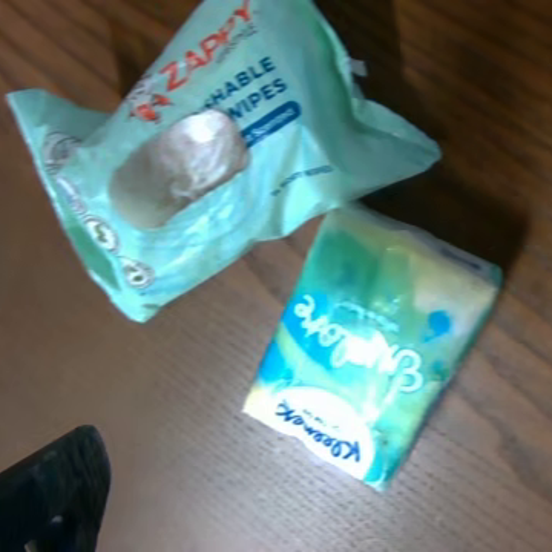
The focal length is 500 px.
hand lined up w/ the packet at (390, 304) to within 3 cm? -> Yes.
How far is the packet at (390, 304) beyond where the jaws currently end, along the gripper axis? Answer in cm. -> Approx. 4.8 cm.
